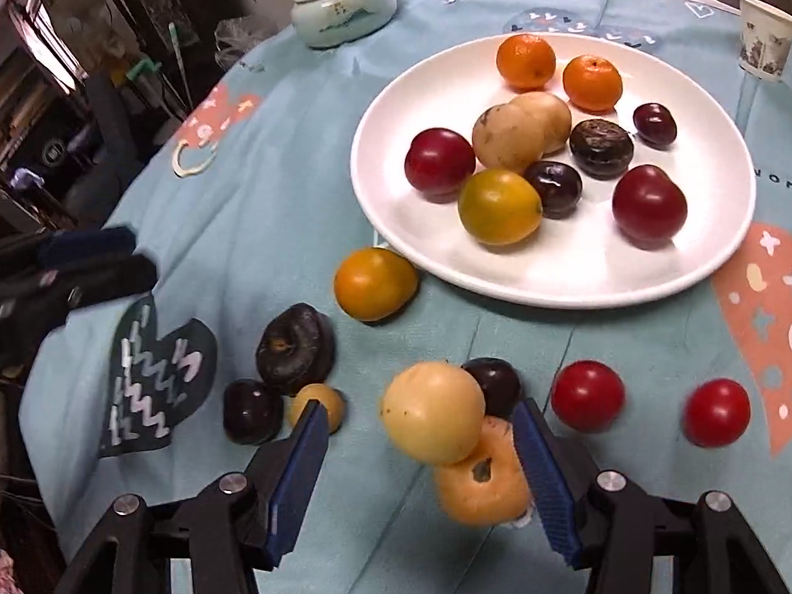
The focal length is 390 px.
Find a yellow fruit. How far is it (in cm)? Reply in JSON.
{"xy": [499, 206], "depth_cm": 17.3}
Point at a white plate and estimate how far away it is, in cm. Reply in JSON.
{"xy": [576, 263], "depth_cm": 18.6}
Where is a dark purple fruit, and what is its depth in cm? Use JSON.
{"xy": [554, 181], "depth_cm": 18.3}
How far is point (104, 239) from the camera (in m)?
0.150
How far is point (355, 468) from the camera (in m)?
0.175
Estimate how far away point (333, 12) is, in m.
0.341
